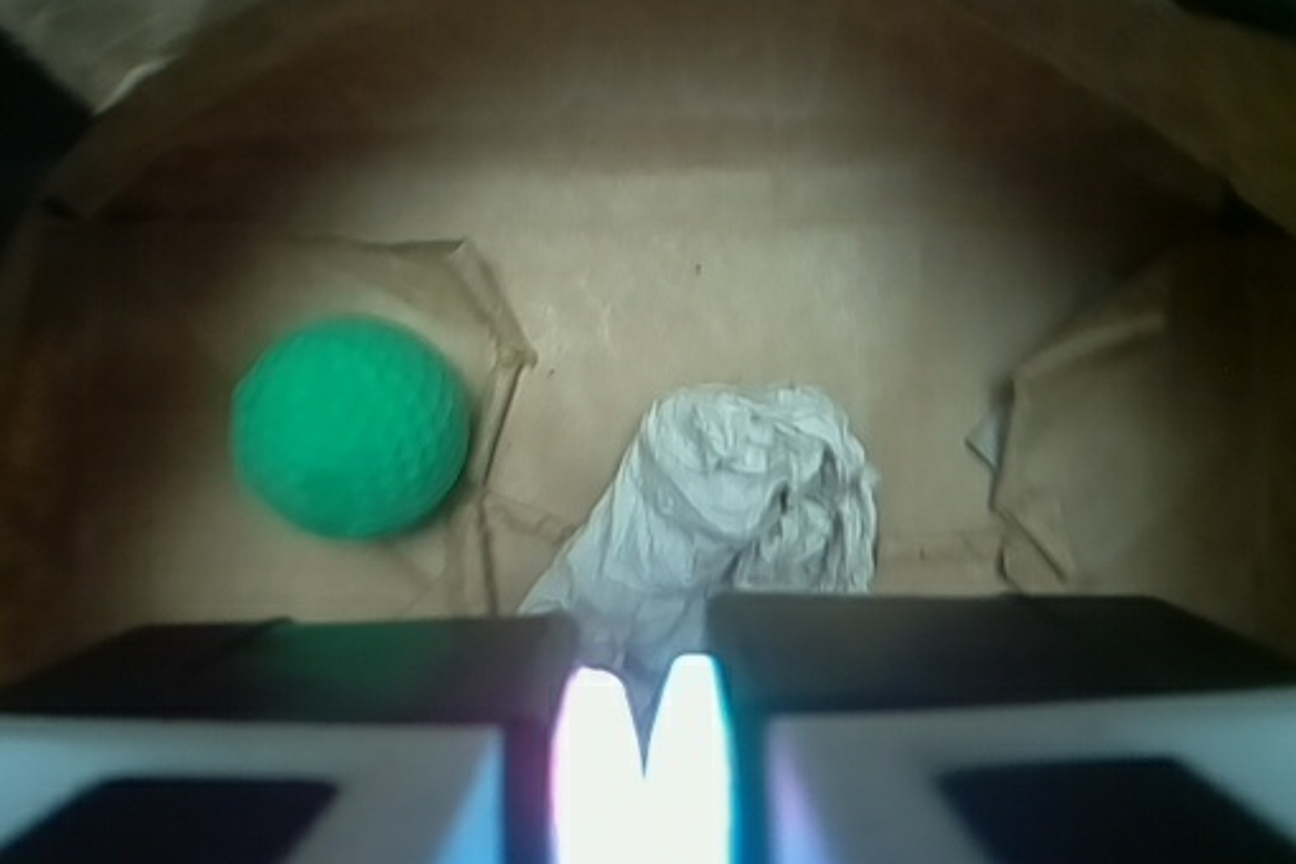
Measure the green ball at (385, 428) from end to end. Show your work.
Real size ≈ 4.0 cm
Opposite edges: (232, 428), (468, 428)
Size in the image = 468 − 232 = 236 px
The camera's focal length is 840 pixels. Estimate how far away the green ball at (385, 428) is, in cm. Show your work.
Distance = focal length × real size ÷ size in the image = 840 × 4.0 ÷ 236 = 14.2 cm
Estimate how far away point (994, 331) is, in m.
0.17
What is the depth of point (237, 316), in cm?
17.6
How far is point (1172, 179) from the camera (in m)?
0.17
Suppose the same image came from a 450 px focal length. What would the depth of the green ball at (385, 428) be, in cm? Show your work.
Distance = focal length × real size ÷ size in the image = 450 × 4.0 ÷ 236 = 7.6 cm
